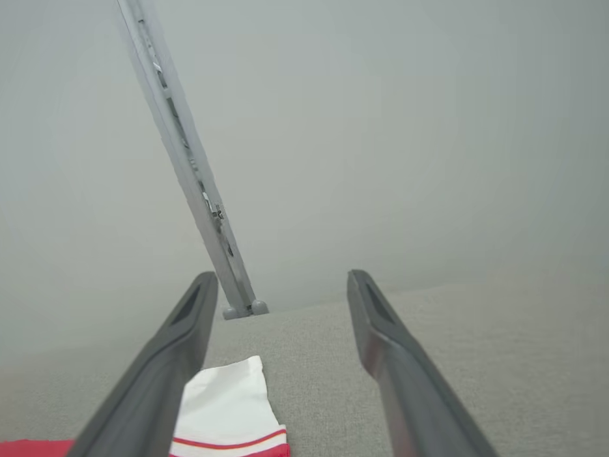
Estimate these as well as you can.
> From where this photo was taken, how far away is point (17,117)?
Somewhere near 67.6 centimeters.
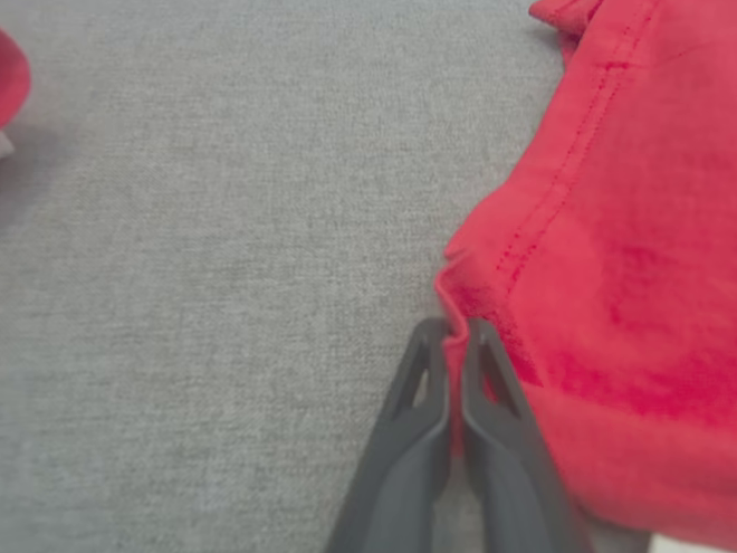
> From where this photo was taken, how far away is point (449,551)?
Somewhere near 9.4 centimeters.
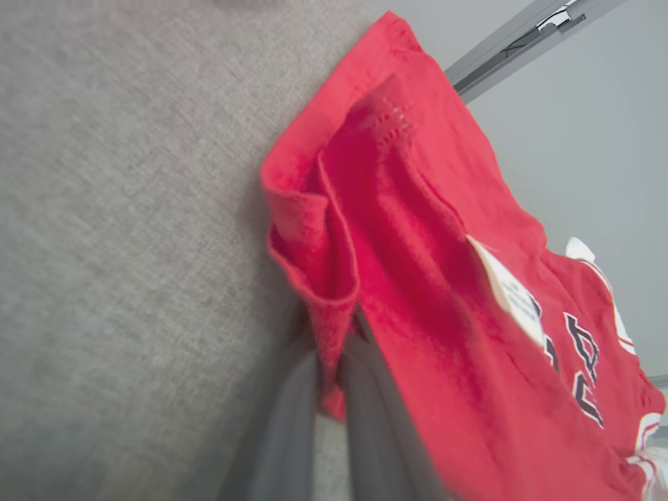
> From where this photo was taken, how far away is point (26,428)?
Somewhere near 5.4 centimeters.
